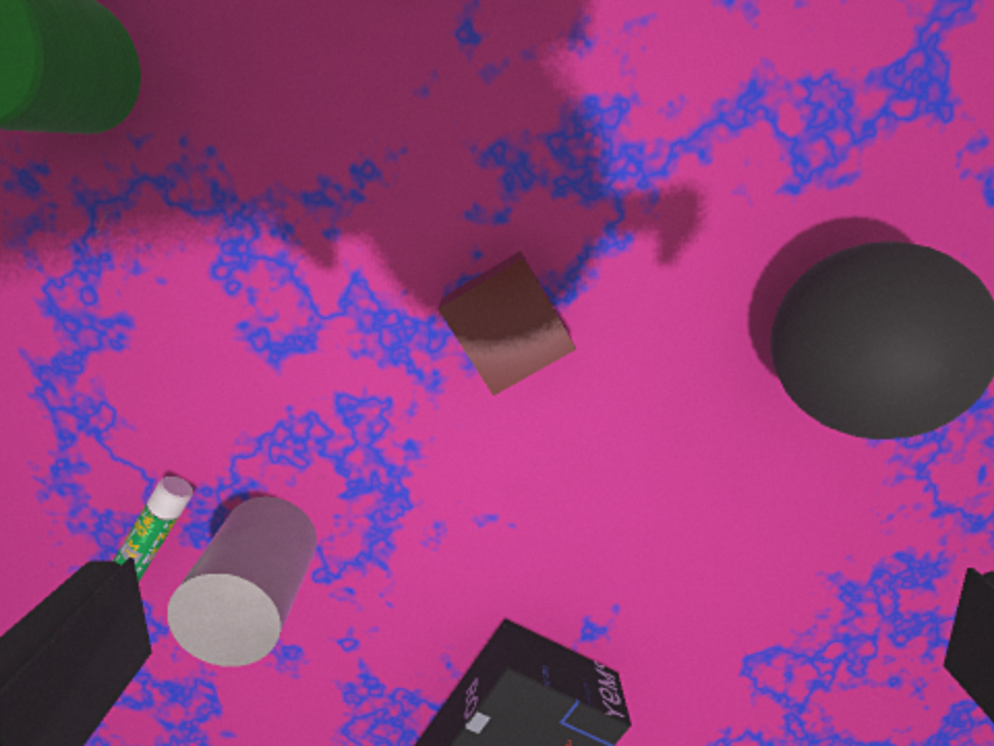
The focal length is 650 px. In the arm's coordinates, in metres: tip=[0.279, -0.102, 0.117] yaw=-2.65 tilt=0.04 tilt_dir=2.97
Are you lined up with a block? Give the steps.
Block: at (506, 324)
Going straight down, the gripper lands at: (504, 317)
Gap right in the image ≈ 0.001 m
Gap up in the image ≈ -0.003 m
Image right, in the arm's axes = (cos(yaw), sin(yaw)) = (cos(-2.65), sin(-2.65)) = (-0.882, -0.472)
Image up, in the arm's axes = (-sin(yaw), cos(yaw)) = (0.472, -0.882)
Move = gap right · image right + gap up · image up = 0.001 · (-0.882, -0.472) + (-0.003) · (0.472, -0.882) = (-0.002, 0.002) m
New position = tip + move = (0.279, -0.102) + (-0.002, 0.002) = (0.277, -0.100) m
Distance to move = √((-0.002)² + 0.002²) = 0.003 m
Lined up (within 0.02 m)? 0.003 < 0.02, so yes
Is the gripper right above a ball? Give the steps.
Ball: at (887, 340)
Going straight down, the gripper lands at: (504, 317)
Gap right in the image ≈ 0.111 m
Gap up in the image ≈ 0.003 m
Image right, in the arm's axes = (cos(yaw), sin(yaw)) = (cos(-2.65), sin(-2.65)) = (-0.882, -0.472)
Image up, in the arm's axes = (-sin(yaw), cos(yaw)) = (0.472, -0.882)
Move = gap right · image right + gap up · image up = 0.111 · (-0.882, -0.472) + 0.003 · (0.472, -0.882) = (-0.096, -0.055) m
New position = tip + move = (0.279, -0.102) + (-0.096, -0.055) = (0.183, -0.157) m
Distance to move = √((-0.096)² + (-0.055)²) = 0.111 m
Lined up (within 0.02 m)? 0.111 ≥ 0.02, so no
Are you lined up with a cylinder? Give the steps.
Cylinder: at (243, 583)
Going straight down, the gripper lands at: (504, 317)
Gap right in the image ≈ -0.094 m
Gap up in the image ≈ -0.086 m
Image right, in the arm's axes = (cos(yaw), sin(yaw)) = (cos(-2.65), sin(-2.65)) = (-0.882, -0.472)
Image up, in the arm's axes = (-sin(yaw), cos(yaw)) = (0.472, -0.882)
Move = gap right · image right + gap up · image up = -0.094 · (-0.882, -0.472) + (-0.086) · (0.472, -0.882) = (0.042, 0.120) m
New position = tip + move = (0.279, -0.102) + (0.042, 0.120) = (0.321, 0.018) m
Distance to move = √(0.042² + 0.120²) = 0.127 m
Lined up (within 0.02 m)? 0.127 ≥ 0.02, so no
